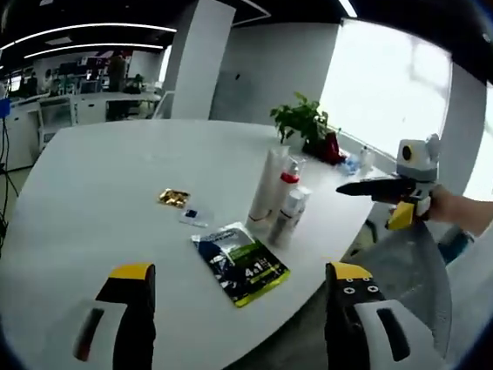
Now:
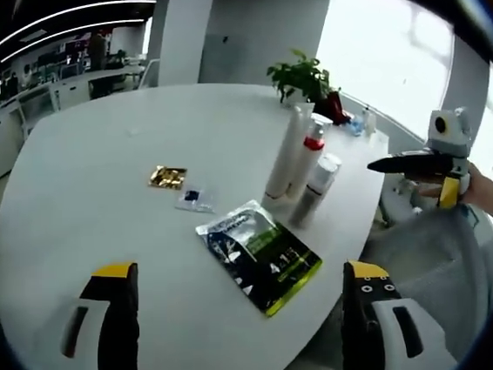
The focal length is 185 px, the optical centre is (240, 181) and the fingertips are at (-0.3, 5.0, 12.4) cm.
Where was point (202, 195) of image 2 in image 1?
[199, 214]
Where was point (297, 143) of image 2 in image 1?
[274, 177]
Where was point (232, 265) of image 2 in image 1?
[215, 266]
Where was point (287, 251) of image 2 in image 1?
[261, 261]
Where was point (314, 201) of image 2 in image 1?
[285, 223]
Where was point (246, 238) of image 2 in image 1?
[229, 247]
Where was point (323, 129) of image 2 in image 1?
[298, 166]
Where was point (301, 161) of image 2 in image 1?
[279, 192]
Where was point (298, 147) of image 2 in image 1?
[275, 181]
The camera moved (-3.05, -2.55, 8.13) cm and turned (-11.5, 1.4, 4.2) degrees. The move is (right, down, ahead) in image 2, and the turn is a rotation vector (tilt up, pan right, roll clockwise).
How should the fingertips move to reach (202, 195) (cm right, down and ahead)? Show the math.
Same point in image 1: (199, 214)
Lens distortion: small
Corrected for the turn = (199, 214) rotated by (11.5, -1.4, -4.2) degrees = (196, 180)
Disparity in y = 180 - 195 = -15 px
Pixels from centre = 180 - 181 = -1 px
Depth = (focal length * move down - pixels from centre * move ahead) / disparity = (185 * (-2.55) - (-1) * 8.13) / (-15) = (-471.75 - (-8.13)) / (-15) = -463.62 / (-15) = 30.9 cm
Right of the camera ≈ -6.5 cm
Down from the camera ≈ 2.3 cm
From the fingertips = (right, down, depth) - fingertips = (-6.5, 2.3, 30.9) - (-0.3, 5.0, 12.4) = (-6.2, -2.7, 18.5) cm
Would the fingertips close on that exact spot? no
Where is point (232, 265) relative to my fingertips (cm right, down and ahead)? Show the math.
Same point in image 1: (215, 266)
Lens distortion: small
Corrected for the turn = (215, 266) rotated by (11.5, -1.4, -4.2) degrees = (217, 226)
Disparity in y = 226 - 265 = -39 px
Pixels from centre = 226 - 181 = 45 px
Depth = (focal length * move down - pixels from centre * move ahead) / disparity = (185 * (-2.55) - 45 * 8.13) / (-39) = (-471.75 - 365.85) / (-39) = -837.6 / (-39) = 21.5 cm
Right of the camera ≈ -1.1 cm
Down from the camera ≈ 10.6 cm
From the fingertips = (right, down, depth) - fingertips = (-1.1, 10.6, 21.5) - (-0.3, 5.0, 12.4) = (-0.8, 5.6, 9.1) cm
Would the fingertips close on that exact spot? no
